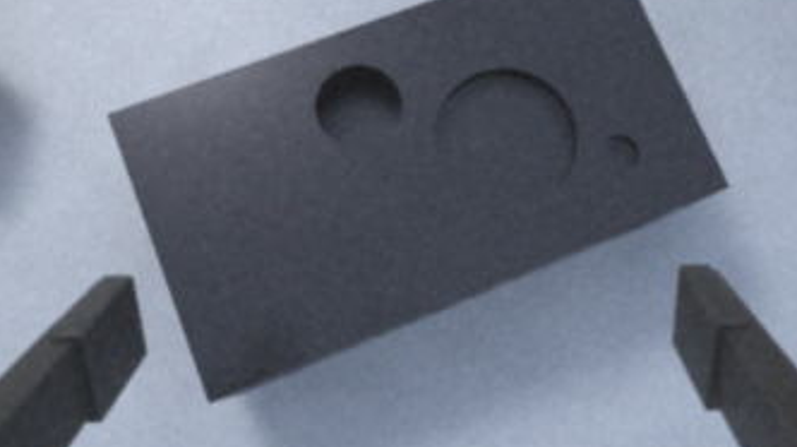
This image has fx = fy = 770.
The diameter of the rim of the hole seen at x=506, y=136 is 5.2 centimeters.
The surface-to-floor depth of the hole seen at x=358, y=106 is 1.9 centimeters.
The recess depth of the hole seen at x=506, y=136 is 0.7 centimeters.
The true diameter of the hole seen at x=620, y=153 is 1.4 centimeters.
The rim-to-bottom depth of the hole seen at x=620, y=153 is 0.5 centimeters.
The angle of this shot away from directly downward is 9 degrees.
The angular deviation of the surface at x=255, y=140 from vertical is 90 degrees.
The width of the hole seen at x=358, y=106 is 3.1 centimeters.
